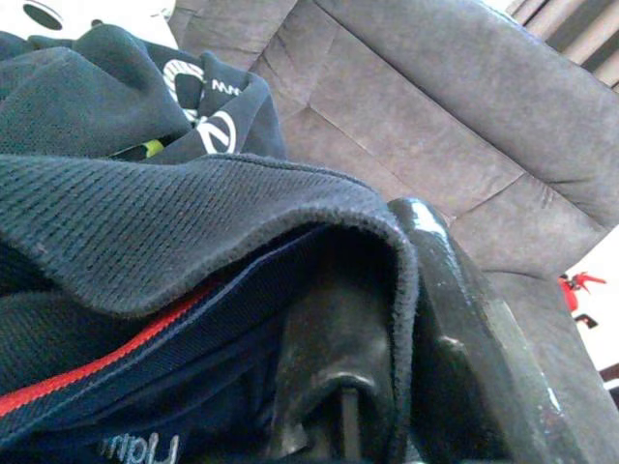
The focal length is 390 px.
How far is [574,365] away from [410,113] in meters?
0.577

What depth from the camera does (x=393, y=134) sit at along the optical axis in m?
0.833

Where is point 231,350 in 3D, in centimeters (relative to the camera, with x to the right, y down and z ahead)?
(-1.6, 2.6, 8.2)

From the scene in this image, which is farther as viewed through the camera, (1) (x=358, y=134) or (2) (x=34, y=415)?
(1) (x=358, y=134)

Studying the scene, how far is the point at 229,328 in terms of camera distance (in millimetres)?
76

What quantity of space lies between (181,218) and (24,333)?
0.040 meters

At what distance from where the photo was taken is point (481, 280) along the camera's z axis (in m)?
0.066

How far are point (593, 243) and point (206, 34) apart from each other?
97.6 cm

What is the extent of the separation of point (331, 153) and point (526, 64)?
1.428ft

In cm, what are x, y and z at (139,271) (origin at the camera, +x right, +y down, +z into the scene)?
(-2.6, 0.7, 6.0)

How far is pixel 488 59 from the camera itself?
796mm

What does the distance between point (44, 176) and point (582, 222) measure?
103.9cm

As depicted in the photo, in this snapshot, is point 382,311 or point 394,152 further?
point 394,152

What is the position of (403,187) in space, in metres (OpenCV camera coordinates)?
(0.204, -0.083, 0.852)

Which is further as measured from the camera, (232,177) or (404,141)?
(404,141)

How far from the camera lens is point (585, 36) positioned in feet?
2.967

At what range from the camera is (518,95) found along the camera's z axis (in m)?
0.807

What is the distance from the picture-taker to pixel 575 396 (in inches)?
25.80

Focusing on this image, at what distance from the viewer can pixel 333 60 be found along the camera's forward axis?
825mm

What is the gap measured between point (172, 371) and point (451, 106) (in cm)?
87.0

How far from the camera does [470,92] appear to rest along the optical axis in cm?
81.5
